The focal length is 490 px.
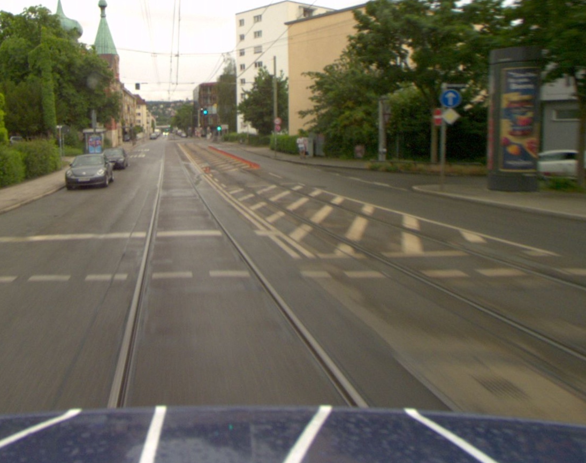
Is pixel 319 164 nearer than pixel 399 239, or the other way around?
pixel 399 239

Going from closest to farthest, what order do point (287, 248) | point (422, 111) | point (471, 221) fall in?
point (287, 248), point (471, 221), point (422, 111)

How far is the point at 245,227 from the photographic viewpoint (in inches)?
436

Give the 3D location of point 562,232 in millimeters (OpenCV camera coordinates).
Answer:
(5196, -107, 11911)

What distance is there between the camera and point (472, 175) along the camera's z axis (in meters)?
28.6

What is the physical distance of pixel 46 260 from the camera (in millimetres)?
7113

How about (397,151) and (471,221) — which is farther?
(397,151)

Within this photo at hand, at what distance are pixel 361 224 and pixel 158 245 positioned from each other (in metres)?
5.26

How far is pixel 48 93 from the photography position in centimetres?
4115

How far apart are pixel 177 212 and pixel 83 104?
42836 mm

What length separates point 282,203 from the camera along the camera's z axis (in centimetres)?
1566

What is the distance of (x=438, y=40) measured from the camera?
2764 cm

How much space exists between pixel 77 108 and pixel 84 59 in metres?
5.59

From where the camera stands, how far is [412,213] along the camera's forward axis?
14.3 m

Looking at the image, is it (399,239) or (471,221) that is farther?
(471,221)

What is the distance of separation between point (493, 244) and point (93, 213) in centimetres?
921

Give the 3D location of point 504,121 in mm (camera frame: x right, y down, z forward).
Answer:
(6681, -3774, 18379)

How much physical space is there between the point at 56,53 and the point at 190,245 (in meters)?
46.7

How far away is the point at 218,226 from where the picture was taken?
36.8ft

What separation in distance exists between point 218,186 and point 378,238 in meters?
12.1

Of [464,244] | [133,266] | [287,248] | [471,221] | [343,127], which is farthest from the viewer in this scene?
[343,127]

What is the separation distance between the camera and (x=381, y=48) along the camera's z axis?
1043 inches

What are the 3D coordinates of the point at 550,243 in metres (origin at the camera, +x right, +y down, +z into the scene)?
(4.35, 0.12, 10.41)
